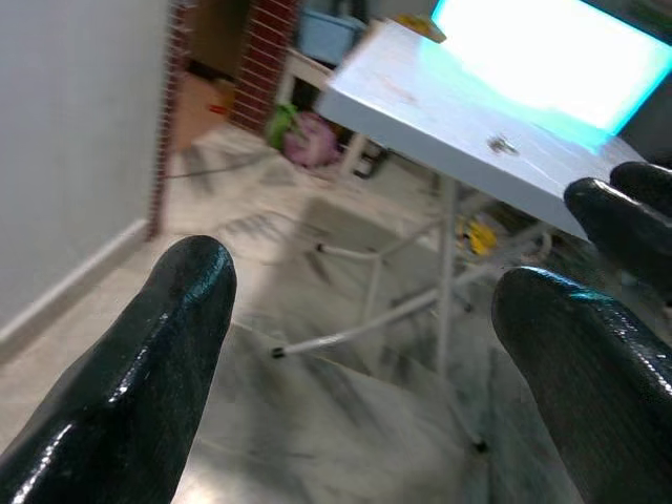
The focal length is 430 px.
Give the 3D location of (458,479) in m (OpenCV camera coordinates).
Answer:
(0.296, 0.539, 1.012)

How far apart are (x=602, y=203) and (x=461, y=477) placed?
105.1 centimetres

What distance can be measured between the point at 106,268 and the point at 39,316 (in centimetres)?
19.4

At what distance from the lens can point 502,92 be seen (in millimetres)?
1127

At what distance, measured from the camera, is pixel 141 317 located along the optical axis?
0.069 m

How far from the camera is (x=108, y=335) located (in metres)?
0.067

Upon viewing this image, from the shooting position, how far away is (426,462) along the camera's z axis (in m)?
1.015

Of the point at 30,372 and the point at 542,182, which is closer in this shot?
the point at 542,182

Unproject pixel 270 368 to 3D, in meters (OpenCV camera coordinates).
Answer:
(-0.160, 0.278, 1.044)

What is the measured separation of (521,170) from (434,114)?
15.9 cm

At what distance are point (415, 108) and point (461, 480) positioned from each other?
871mm

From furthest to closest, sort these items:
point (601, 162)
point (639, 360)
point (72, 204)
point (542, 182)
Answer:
point (601, 162)
point (72, 204)
point (542, 182)
point (639, 360)

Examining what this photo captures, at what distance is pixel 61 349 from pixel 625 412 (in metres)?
1.055

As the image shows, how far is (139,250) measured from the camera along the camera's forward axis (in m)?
1.157

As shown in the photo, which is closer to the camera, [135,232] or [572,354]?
[572,354]

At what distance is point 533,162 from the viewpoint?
0.705 meters

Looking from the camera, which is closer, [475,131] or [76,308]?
[475,131]

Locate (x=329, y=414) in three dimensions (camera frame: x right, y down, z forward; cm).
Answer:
(-1.5, 37.9, 100.8)

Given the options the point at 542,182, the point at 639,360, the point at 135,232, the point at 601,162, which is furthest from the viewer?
the point at 135,232

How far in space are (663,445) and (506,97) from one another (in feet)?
3.995

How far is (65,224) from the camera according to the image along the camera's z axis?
84.5 cm

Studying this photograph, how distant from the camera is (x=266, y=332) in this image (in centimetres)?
112.1

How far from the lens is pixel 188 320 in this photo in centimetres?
7.4
